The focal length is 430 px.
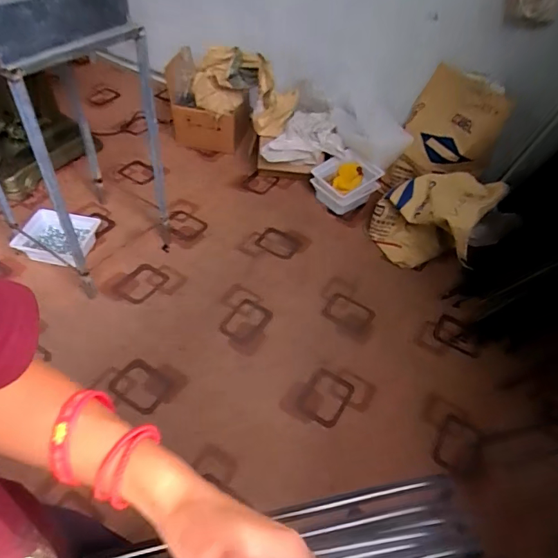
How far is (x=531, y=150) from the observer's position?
1859 millimetres

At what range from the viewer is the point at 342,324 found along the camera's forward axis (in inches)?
64.39

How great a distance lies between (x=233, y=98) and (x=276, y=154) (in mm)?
377

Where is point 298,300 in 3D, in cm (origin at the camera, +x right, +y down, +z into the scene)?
(7.7, 8.8, 172.6)

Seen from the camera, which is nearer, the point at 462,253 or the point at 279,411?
the point at 279,411

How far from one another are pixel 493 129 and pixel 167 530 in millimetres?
1791

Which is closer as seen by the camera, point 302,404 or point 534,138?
point 302,404

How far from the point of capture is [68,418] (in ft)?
0.92

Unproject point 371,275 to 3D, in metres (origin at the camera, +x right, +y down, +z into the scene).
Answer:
(0.379, -0.015, 1.779)

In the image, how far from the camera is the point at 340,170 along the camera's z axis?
194.8cm

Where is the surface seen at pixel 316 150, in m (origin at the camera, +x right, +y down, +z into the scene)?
(0.165, -0.564, 1.929)

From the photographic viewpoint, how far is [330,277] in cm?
175.1

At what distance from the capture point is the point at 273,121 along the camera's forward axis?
1.92m

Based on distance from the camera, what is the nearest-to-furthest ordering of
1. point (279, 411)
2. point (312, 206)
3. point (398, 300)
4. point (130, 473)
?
point (130, 473), point (279, 411), point (398, 300), point (312, 206)

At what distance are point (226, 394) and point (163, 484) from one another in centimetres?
115.0

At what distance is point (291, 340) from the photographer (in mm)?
1594

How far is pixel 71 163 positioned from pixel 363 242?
1502mm

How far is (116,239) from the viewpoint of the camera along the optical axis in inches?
72.75

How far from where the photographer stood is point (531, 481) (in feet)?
4.30

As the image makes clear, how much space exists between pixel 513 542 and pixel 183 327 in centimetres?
129.9

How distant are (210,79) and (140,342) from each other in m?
1.29

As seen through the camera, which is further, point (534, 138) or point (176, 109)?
point (176, 109)

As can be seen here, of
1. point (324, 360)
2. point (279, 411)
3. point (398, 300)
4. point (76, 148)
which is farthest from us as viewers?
point (76, 148)
